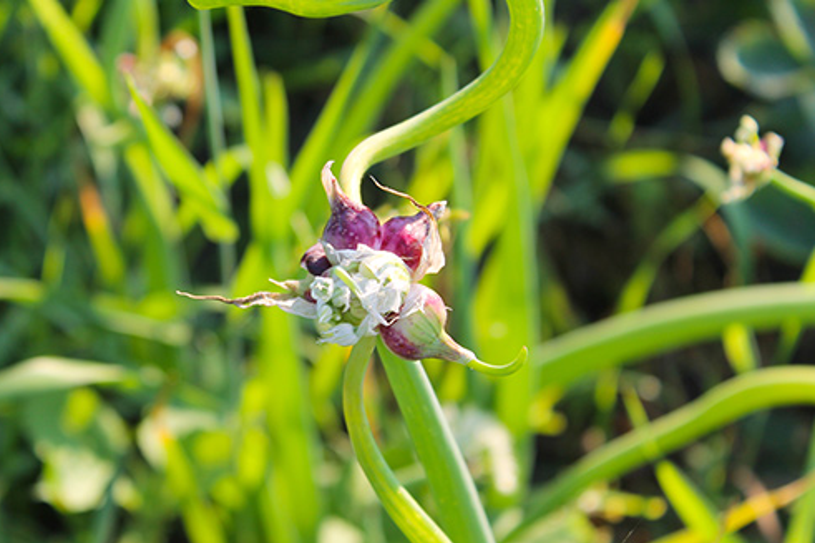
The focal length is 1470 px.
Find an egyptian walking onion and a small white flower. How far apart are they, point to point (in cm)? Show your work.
Egyptian walking onion: pixel (372, 283), depth ≈ 31.4 cm
Small white flower: pixel (749, 160), depth ≈ 45.7 cm
Offset in the image plane ≈ 13.0 cm
Depth offset = 45.7 - 31.4 = 14.3 cm
Distance = √(offset in the image plane² + depth offset²) = √(13.0² + 14.3²) = 19.3 cm
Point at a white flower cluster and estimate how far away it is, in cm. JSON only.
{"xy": [356, 294], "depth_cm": 31.1}
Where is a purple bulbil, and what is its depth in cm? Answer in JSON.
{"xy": [347, 218], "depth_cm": 32.7}
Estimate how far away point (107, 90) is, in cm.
67.6
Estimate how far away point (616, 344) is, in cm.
64.7
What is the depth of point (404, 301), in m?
0.322
